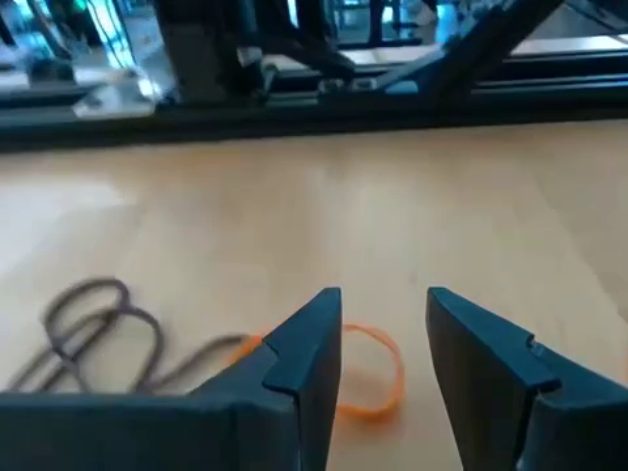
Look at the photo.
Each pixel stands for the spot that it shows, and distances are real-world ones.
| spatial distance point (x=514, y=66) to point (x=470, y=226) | 5.8 inches |
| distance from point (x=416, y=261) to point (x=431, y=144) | 3.9 inches |
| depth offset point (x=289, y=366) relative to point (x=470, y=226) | -4.3 inches |
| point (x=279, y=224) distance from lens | 7.6 inches |
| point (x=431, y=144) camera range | 9.3 inches |
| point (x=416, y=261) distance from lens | 6.4 inches |
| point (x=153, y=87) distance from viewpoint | 11.2 inches |
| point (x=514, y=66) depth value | 10.3 inches |
